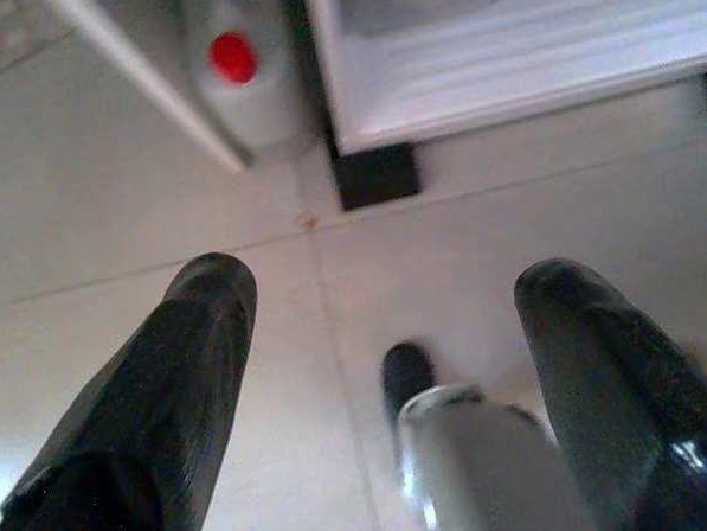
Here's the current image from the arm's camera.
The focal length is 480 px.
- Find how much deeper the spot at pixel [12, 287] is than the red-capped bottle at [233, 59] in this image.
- 25.7 cm
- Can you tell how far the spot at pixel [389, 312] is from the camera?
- 64.4 cm
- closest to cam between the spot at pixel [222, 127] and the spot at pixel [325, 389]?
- the spot at pixel [222, 127]
